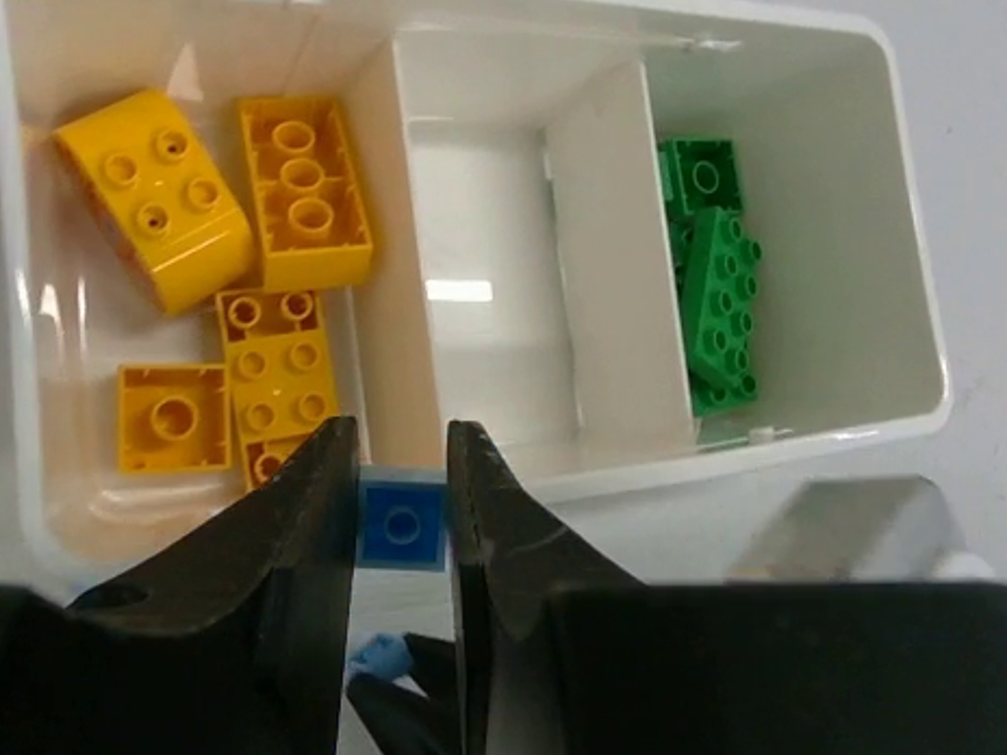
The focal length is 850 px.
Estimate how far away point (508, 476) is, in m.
0.112
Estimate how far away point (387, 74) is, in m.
0.245
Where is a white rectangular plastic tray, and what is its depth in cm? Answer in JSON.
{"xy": [511, 96], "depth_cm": 29.7}
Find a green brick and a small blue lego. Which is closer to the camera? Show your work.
Green brick: at (721, 263), depth ~ 31.5 cm
Small blue lego: at (404, 502), depth ~ 14.6 cm
Depths: 14.6 < 31.5
Closer: small blue lego
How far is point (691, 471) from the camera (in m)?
0.234
